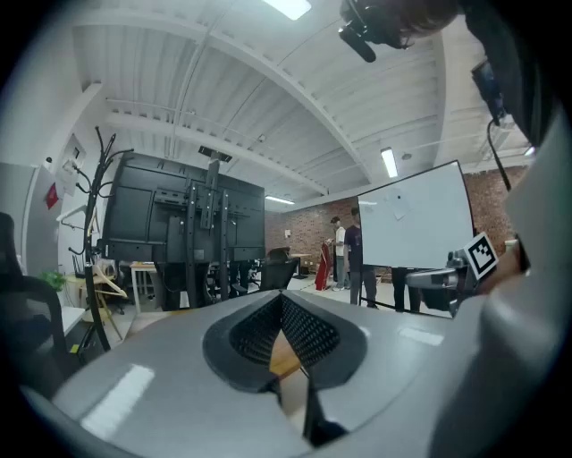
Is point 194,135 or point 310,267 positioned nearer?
point 194,135

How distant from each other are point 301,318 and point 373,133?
273.6cm

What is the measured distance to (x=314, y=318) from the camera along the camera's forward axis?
7.2 cm

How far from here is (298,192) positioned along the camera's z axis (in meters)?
4.19

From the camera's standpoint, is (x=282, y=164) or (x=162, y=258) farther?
(x=282, y=164)

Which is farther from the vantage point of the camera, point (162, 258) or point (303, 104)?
point (303, 104)

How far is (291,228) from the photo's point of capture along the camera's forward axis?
466.3 cm

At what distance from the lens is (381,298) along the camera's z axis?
198.0 centimetres

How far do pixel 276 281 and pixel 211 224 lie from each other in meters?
0.79

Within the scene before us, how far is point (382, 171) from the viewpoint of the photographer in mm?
2749

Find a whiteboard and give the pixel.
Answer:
(416,224)

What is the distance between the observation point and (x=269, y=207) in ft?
15.34

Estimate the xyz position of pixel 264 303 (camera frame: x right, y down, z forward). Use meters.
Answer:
(-0.014, 0.054, 0.088)

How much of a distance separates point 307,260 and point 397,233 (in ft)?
11.04

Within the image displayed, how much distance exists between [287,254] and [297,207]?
3.48 metres

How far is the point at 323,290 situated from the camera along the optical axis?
2.67 m

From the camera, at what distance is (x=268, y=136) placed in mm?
1959

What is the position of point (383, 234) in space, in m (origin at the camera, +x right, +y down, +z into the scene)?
(0.915, 0.063, 1.069)
